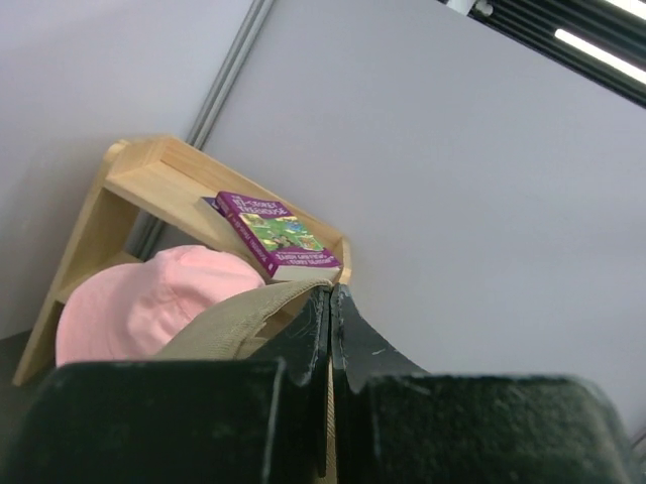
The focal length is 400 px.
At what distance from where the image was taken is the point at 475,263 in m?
0.727

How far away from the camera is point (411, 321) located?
2.548ft

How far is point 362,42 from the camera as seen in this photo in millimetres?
724

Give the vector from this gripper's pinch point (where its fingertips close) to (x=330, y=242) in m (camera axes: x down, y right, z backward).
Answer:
(-0.019, 0.004, -0.629)

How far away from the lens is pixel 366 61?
72.7 centimetres

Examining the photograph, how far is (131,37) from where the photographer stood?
1.927 feet

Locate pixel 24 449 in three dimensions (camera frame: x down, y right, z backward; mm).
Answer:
(16, -24, -30)

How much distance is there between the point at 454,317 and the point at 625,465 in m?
0.766

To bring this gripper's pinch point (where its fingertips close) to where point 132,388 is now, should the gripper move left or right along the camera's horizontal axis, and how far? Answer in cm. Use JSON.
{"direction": "left", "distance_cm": 1.7}

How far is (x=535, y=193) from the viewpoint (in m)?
0.681

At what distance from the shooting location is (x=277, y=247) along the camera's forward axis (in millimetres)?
569

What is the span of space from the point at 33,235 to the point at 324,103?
565mm

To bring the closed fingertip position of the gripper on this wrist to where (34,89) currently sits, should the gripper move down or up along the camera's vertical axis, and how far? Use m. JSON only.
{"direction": "up", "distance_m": 0.223}

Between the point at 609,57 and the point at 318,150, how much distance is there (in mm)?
3089

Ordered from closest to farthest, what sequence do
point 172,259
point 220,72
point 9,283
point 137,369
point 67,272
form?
1. point 137,369
2. point 172,259
3. point 67,272
4. point 9,283
5. point 220,72

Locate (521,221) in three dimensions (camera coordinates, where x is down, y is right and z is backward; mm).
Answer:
(-38, 342, -695)

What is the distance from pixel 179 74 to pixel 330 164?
1.058 ft

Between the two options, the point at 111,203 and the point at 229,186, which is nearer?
the point at 111,203

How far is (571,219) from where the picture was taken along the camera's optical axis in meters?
0.672

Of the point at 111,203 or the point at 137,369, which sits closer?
the point at 137,369

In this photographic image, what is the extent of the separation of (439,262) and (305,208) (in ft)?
0.934

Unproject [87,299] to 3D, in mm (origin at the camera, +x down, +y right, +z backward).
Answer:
(61, -258, -419)

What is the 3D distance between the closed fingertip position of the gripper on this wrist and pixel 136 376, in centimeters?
11.7

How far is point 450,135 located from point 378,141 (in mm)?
131

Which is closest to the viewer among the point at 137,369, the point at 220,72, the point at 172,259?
the point at 137,369

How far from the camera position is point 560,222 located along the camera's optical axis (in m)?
0.677

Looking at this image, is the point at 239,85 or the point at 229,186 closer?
the point at 229,186
